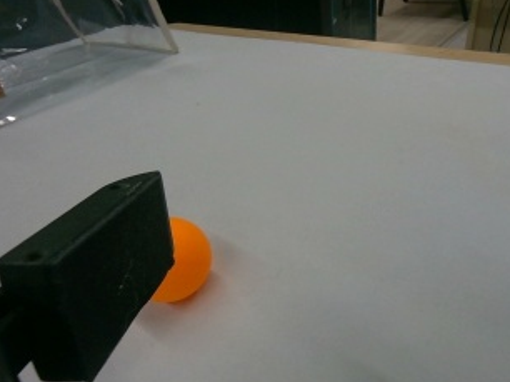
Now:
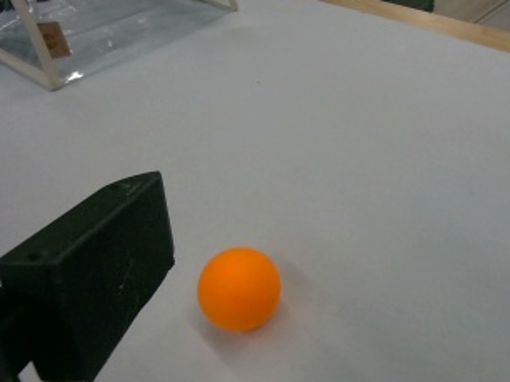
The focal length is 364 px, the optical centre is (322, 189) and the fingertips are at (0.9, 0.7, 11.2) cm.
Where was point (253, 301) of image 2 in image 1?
[183, 271]
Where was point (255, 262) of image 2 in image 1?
[186, 233]
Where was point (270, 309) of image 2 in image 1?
[201, 280]
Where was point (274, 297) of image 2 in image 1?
[205, 268]
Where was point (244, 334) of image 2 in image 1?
[171, 304]
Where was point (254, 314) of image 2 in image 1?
[183, 284]
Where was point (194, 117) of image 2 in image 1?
[134, 137]
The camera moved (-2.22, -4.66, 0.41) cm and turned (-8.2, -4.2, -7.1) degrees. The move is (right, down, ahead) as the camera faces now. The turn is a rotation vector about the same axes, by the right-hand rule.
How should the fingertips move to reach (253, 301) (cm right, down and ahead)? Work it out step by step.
In image 1: (183, 271)
Lens distortion: small
Corrected for the turn = (183, 271) rotated by (8.2, 4.2, 7.1) degrees = (210, 201)
Shift in y = 201 − 301 = -100 px
Pixels from centre = 201 − 189 = 12 px
Depth = (focal length × move down − pixels from centre × move ahead) ÷ shift = (364 × (-4.66) − 12 × 0.41) ÷ (-100) = (-1696.24 − 4.92) ÷ (-100) = -1701.16 ÷ (-100) = 17.0 cm
Right of the camera = (x − centre x) × depth ÷ focal length = (253 − 322) × 17.0 ÷ 364 = -3.2 cm
Down from the camera = (y − centre y) × depth ÷ focal length = (301 − 189) × 17.0 ÷ 364 = 5.2 cm
From the fingertips = (right, down, depth) − fingertips = (-3.2, 5.2, 17.0) − (0.9, 0.7, 11.2) = (-4.1, 4.5, 5.8) cm
Between the fingers? no
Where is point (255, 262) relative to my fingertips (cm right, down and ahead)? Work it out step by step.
In image 1: (186, 233)
Lens distortion: small
Corrected for the turn = (186, 233) rotated by (8.2, 4.2, 7.1) degrees = (215, 165)
Shift in y = 165 − 262 = -97 px
Pixels from centre = 165 − 189 = -24 px
Depth = (focal length × move down − pixels from centre × move ahead) ÷ shift = (364 × (-4.66) − (-24) × 0.41) ÷ (-97) = (-1696.24 − (-9.84)) ÷ (-97) = -1686.4 ÷ (-97) = 17.4 cm
Right of the camera = (x − centre x) × depth ÷ focal length = (255 − 322) × 17.4 ÷ 364 = -3.2 cm
Down from the camera = (y − centre y) × depth ÷ focal length = (262 − 189) × 17.4 ÷ 364 = 3.5 cm
From the fingertips = (right, down, depth) − fingertips = (-3.2, 3.5, 17.4) − (0.9, 0.7, 11.2) = (-4.1, 2.8, 6.2) cm
Between the fingers? no
